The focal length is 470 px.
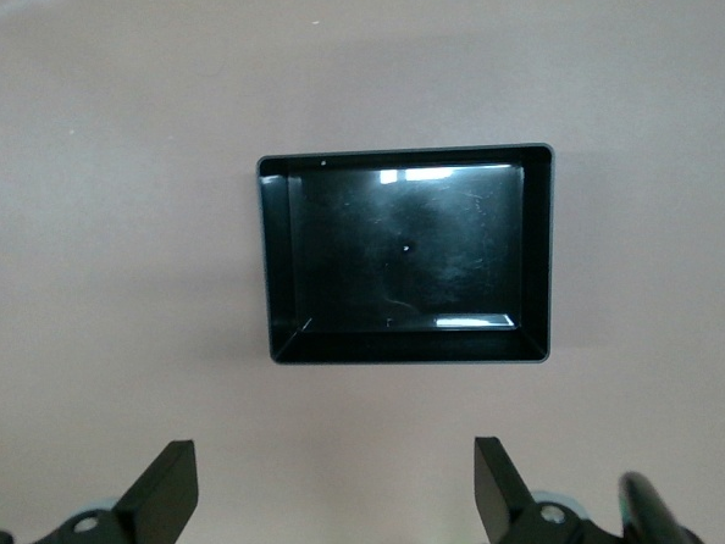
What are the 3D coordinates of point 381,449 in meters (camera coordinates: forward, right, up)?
(0.671, 0.027, -0.253)

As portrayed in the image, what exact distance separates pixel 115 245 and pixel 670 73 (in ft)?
2.448

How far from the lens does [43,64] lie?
2.066 feet

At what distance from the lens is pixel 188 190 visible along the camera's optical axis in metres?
0.638

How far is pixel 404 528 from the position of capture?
68.9 cm

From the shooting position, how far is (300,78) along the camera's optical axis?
59.8 centimetres

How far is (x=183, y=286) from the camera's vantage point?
2.170ft

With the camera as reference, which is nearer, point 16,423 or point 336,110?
point 336,110

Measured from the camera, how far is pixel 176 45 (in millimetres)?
607

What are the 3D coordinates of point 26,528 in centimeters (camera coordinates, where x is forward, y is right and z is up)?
(76.2, -54.4, -41.6)

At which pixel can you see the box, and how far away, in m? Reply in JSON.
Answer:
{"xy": [407, 254], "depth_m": 0.622}

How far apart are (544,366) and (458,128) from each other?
1.088 feet

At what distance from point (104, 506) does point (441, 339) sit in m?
0.602

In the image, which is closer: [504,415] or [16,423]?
[504,415]

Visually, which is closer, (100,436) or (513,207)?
(513,207)

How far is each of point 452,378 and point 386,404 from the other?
0.099 metres

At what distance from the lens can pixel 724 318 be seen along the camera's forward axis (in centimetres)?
59.0

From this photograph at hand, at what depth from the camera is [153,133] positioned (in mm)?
630
